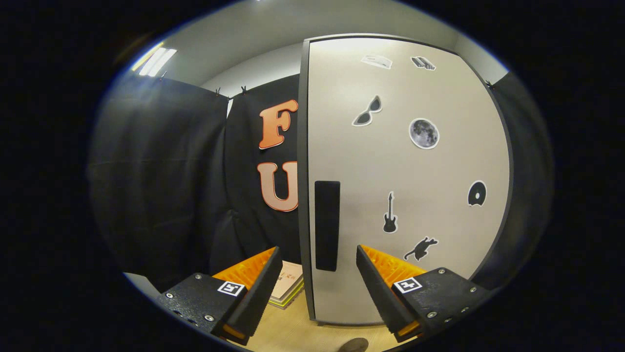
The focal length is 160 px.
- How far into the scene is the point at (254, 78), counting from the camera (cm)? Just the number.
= 91.3
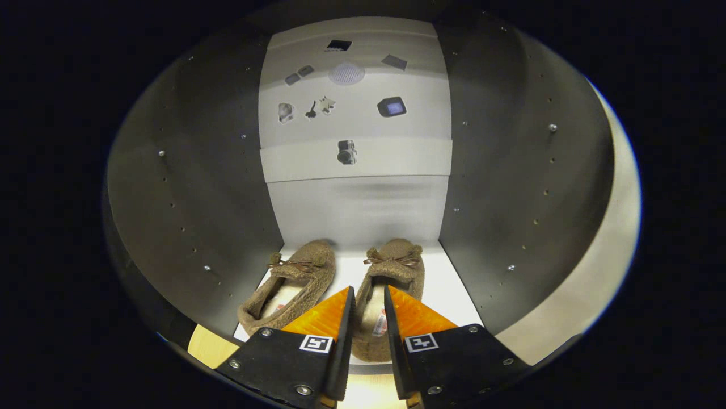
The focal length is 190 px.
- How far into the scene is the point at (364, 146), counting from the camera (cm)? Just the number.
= 28.1
